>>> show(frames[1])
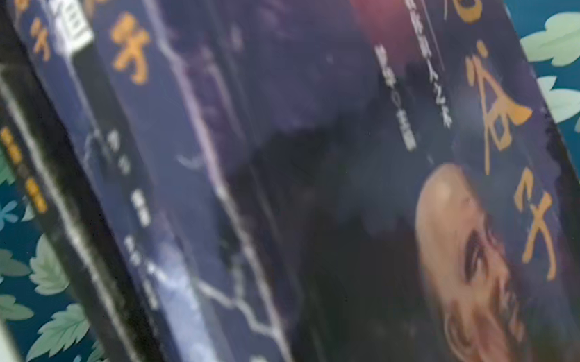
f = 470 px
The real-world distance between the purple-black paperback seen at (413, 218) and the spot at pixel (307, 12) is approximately 4.5 centimetres.
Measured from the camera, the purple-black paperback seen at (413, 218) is 9.9 centimetres away.
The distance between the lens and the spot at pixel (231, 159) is 7.2 centimetres.
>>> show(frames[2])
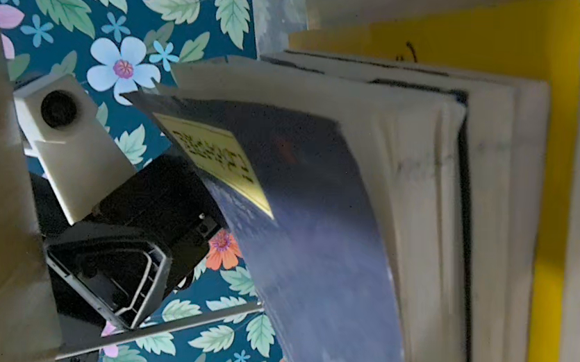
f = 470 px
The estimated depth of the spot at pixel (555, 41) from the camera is 8.8 centimetres.
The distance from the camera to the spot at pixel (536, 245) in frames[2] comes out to 9.9 centimetres.
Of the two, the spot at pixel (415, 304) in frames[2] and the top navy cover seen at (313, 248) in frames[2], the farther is the top navy cover seen at (313, 248) in frames[2].
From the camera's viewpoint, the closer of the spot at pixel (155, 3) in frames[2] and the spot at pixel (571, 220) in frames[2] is the spot at pixel (571, 220) in frames[2].
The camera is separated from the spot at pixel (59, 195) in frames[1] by 11.0 centimetres.
